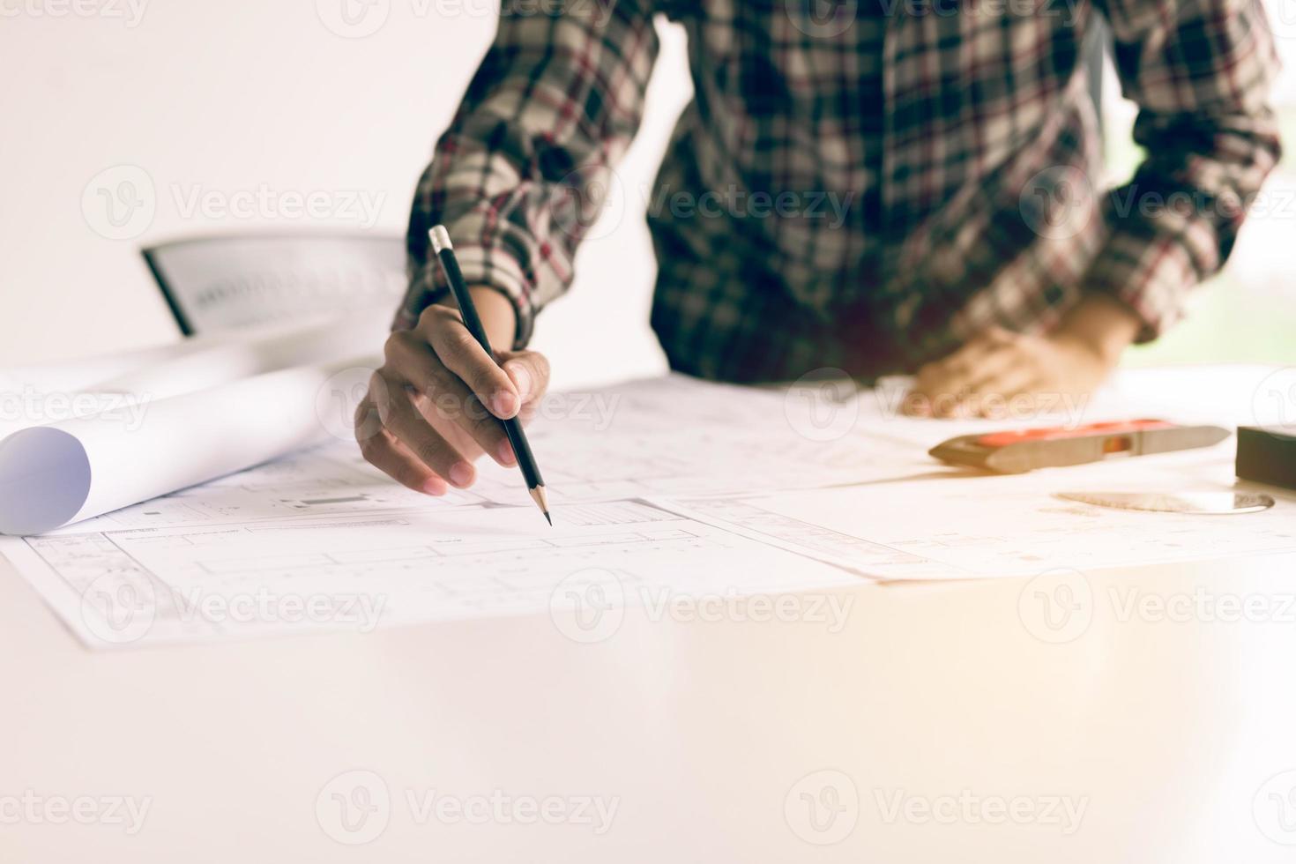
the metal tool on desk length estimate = 15.7 cm
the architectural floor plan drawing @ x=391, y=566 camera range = 75.0 cm
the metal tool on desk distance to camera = 92.4 cm
